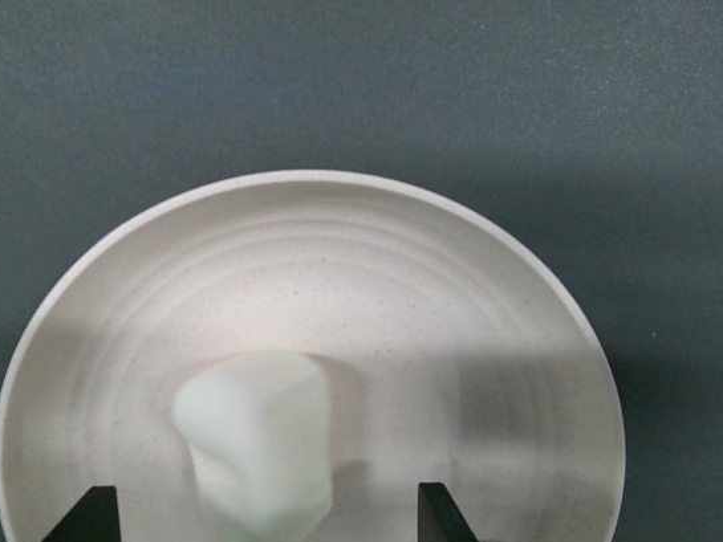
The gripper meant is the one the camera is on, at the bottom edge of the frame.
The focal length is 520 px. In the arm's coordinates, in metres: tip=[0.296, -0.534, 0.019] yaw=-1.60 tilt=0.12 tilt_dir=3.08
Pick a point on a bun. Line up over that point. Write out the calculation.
Bun: pixel (258, 459)
Where the gripper would land: (274, 483)
Error right in the image: about -0.005 m
Error up in the image: about 0.010 m
Image right, in the arm's axes = (cos(yaw), sin(yaw)) = (cos(-1.60), sin(-1.60)) = (-0.029, -1.000)
Image up, in the arm's axes = (-sin(yaw), cos(yaw)) = (1.000, -0.029)
Move = error right * image right + error up * image up = -0.005 * (-0.029, -1.000) + 0.010 * (1.000, -0.029) = (0.010, 0.005) m
New position = tip + move = (0.296, -0.534) + (0.010, 0.005) = (0.306, -0.529) m
Length of the move = sqrt(0.010^2 + 0.005^2) = 0.011 m
Lined up already (within 0.02 m)? 0.011 < 0.02, so yes
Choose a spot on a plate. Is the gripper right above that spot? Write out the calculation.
Plate: pixel (112, 331)
Where the gripper would land: (274, 483)
Error right in the image: about -0.051 m
Error up in the image: about 0.059 m
Image right, in the arm's axes = (cos(yaw), sin(yaw)) = (cos(-1.60), sin(-1.60)) = (-0.029, -1.000)
Image up, in the arm's axes = (-sin(yaw), cos(yaw)) = (1.000, -0.029)
Move = error right * image right + error up * image up = -0.051 * (-0.029, -1.000) + 0.059 * (1.000, -0.029) = (0.060, 0.049) m
New position = tip + move = (0.296, -0.534) + (0.060, 0.049) = (0.356, -0.485) m
Length of the move = sqrt(0.060^2 + 0.049^2) = 0.077 m
Lined up (within 0.02 m)? 0.077 >= 0.02, so no
